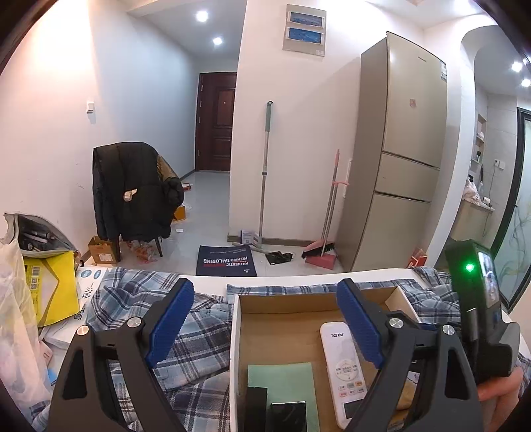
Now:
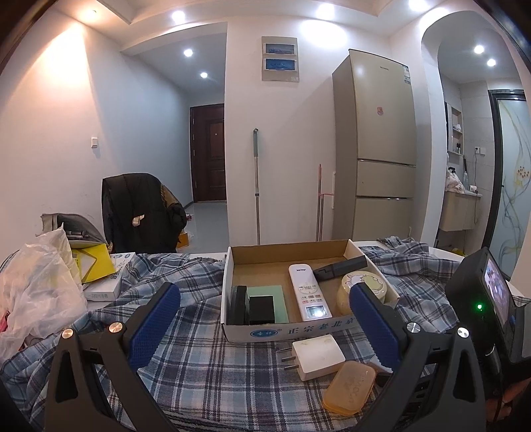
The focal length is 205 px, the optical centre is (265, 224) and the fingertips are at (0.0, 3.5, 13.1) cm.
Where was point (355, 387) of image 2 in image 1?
out of view
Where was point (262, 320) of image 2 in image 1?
out of view
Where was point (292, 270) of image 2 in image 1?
[325, 335]
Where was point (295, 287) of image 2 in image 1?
[330, 367]
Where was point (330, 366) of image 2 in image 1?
out of view
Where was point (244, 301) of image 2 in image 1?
[265, 412]
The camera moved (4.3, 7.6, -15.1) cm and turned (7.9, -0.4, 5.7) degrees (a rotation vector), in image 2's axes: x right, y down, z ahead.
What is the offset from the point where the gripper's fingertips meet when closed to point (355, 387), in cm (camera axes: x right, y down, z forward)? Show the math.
Same point in image 1: out of view, so can't triangulate
Depth by eye ~ 13.3 cm
Right of the camera ~ 8.5 cm
Down from the camera ~ 15.4 cm
Offset = (right, down, depth) - fingertips = (8.5, 15.4, 13.3) - (0.0, 3.5, 13.1) = (8.5, 11.9, 0.2) cm
Between the fingers? no
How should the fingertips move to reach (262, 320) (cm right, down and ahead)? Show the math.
Same point in image 1: out of view, so can't triangulate
Depth by eye ~ 22.0 cm
Right of the camera ~ -0.3 cm
Down from the camera ~ 11.3 cm
Offset = (right, down, depth) - fingertips = (-0.3, 11.3, 22.0) - (0.0, 3.5, 13.1) = (-0.3, 7.8, 8.9) cm
Between the fingers? no
